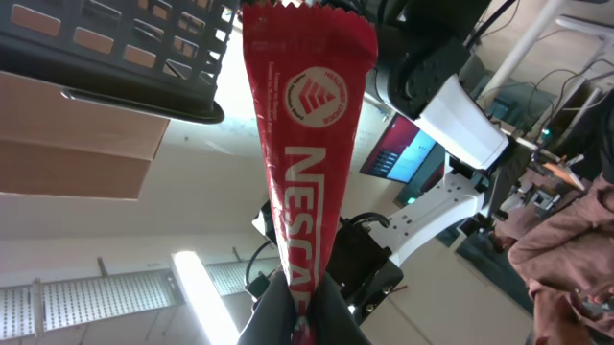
If I'm looking through this camera, how far away is the spot at pixel x=165, y=242? Report lengths in feet.
Answer: ~8.6 feet
I'd like the distance from the camera to the spot at pixel x=334, y=43. Report lengths in feet.
Answer: ~0.2 feet
How far away from the viewer does the spot at pixel x=68, y=63 sit? Report lengths in feet.
Answer: ~0.8 feet
What's the distance from my viewpoint to the spot at pixel x=246, y=198? Report lengths in feet.
Answer: ~10.1 feet
Checking: how far is the spot at pixel x=200, y=282 from my camera right now? Report lengths in feet.
Answer: ~5.9 feet
Find the real distance, not the image one, between the spot at pixel x=424, y=211 and the spot at pixel x=246, y=198. Report lengths in feet.
Answer: ~9.0 feet
Which is nearer to the camera, would you say: the spot at pixel x=90, y=316 or the spot at pixel x=424, y=211?
Answer: The spot at pixel x=424, y=211
